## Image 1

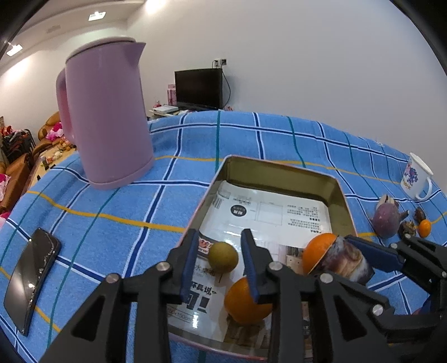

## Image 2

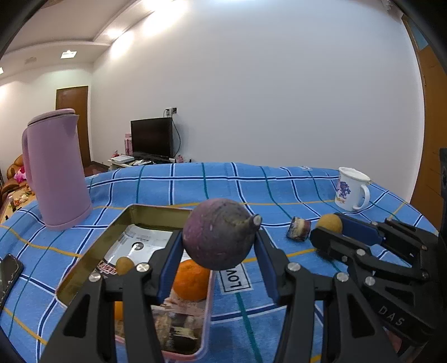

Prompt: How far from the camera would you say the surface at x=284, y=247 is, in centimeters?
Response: ~24.0cm

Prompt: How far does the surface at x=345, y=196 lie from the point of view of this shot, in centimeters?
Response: ~35.2cm

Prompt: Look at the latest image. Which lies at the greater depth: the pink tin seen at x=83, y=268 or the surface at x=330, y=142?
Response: the surface at x=330, y=142

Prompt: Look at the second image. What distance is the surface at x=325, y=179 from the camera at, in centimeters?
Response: ~44.3cm

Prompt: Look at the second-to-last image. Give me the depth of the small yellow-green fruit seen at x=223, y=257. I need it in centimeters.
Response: ~12.4cm

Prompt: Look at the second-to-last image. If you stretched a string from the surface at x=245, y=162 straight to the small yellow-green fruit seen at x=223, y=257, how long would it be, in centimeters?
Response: ~12.8cm

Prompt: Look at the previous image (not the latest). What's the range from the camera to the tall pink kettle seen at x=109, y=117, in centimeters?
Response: ~17.9cm

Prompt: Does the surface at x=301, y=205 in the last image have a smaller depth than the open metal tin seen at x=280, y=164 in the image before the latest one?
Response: no

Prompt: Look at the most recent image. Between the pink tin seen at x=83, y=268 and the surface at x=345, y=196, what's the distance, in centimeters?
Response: ~53.1cm

